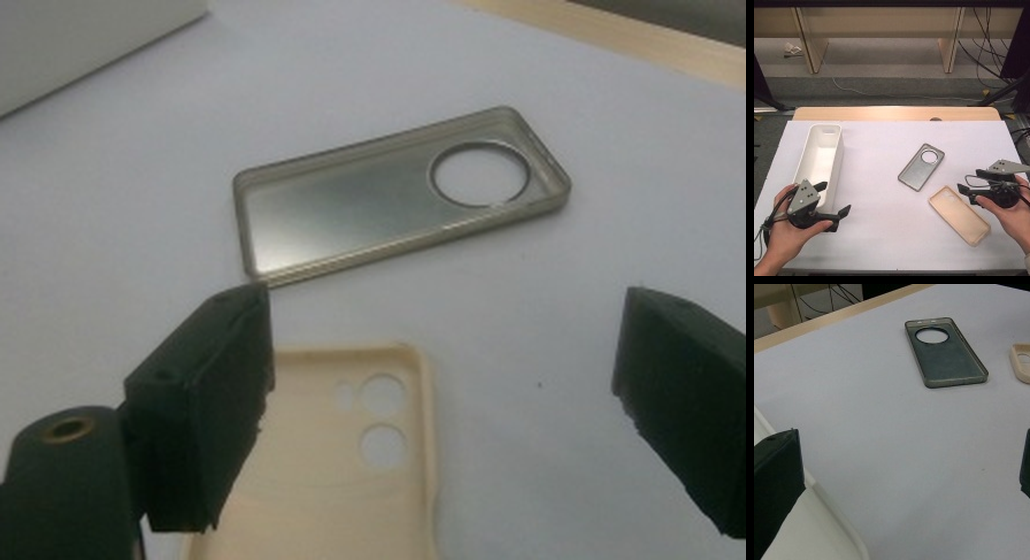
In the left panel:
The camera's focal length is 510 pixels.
* **farther from lens, the beige case near (348, 465) or the grey case near (372, 211):** The grey case
* **the grey case near (372, 211) actual length:** 17.2 centimetres
